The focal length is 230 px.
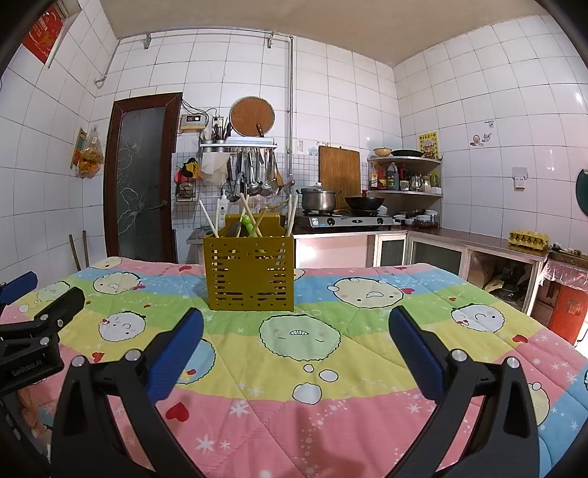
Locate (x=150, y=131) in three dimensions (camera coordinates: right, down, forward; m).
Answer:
(-1.149, -0.880, 1.379)

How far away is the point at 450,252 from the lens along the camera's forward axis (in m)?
1.23

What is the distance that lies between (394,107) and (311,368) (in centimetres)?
276.1

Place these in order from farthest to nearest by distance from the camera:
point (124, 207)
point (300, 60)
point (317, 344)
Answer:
point (300, 60), point (124, 207), point (317, 344)

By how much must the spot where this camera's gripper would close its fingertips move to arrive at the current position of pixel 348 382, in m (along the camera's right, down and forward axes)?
(0.055, 0.113, 0.072)

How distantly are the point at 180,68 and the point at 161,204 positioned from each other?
1.20 meters

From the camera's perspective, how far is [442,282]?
41.7 centimetres

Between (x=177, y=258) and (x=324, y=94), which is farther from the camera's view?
(x=324, y=94)

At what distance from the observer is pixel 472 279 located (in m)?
1.10

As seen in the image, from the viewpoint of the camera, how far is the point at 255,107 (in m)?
1.60

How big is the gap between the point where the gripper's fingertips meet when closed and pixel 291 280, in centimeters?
24.9

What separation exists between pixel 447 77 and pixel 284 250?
2.44 meters

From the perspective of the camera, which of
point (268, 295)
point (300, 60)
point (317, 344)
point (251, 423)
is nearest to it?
point (251, 423)

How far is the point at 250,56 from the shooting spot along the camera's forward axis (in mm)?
1506

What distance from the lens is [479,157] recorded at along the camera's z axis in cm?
134.0

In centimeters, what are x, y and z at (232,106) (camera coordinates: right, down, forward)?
(-50.3, -108.3, 154.3)

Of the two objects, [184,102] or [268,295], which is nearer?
[268,295]

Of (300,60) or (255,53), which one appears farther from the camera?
(300,60)

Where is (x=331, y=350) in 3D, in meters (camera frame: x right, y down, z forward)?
(0.047, 0.138, 0.262)

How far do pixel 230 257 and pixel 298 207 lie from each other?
1524mm

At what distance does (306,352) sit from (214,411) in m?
0.14

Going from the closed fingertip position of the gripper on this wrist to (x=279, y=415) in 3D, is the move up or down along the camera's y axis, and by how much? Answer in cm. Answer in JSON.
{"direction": "down", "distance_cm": 12.1}

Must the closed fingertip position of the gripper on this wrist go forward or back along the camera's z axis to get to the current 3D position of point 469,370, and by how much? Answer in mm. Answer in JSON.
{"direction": "back", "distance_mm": 79}

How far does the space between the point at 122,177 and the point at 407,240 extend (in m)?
2.30

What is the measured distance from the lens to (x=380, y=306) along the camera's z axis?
0.36 meters

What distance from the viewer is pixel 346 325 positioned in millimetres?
320

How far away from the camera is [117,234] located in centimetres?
141.4
